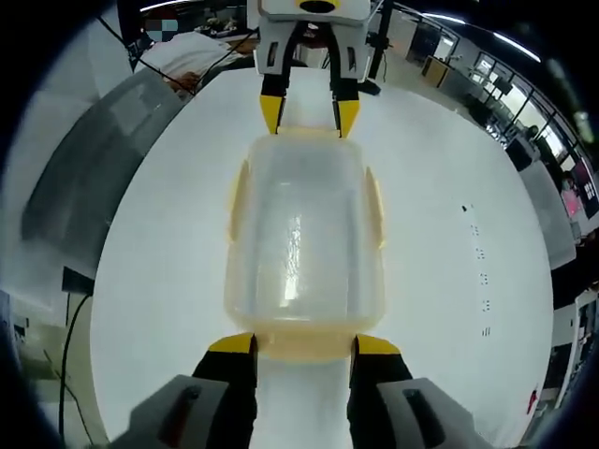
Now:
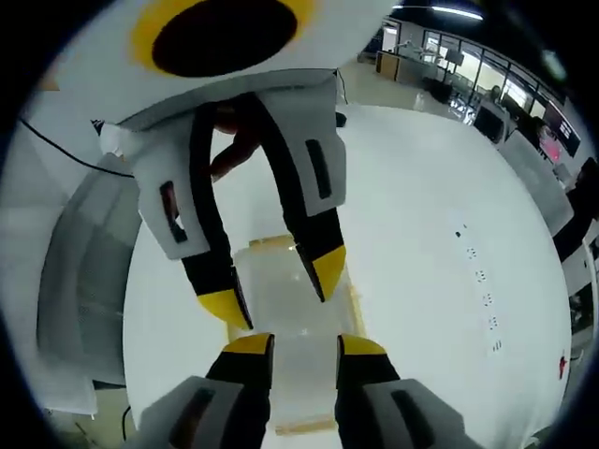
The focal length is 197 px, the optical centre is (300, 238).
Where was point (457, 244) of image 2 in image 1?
[461, 218]
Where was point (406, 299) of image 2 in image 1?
[406, 243]
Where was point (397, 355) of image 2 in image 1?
[389, 296]
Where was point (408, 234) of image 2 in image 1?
[417, 190]
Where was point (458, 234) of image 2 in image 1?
[464, 208]
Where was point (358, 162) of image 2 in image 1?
[384, 124]
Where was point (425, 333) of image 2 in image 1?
[420, 284]
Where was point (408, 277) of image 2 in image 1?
[411, 224]
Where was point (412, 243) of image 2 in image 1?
[419, 199]
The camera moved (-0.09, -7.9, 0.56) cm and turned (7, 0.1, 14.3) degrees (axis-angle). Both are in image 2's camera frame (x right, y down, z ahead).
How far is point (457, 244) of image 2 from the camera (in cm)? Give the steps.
Same point in image 1: (461, 218)
Lens distortion: too large to triangulate
Estimated depth ≈ 25.1 cm
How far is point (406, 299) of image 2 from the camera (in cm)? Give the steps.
Same point in image 1: (406, 243)
Lens distortion: too large to triangulate
Estimated depth ≈ 21.9 cm
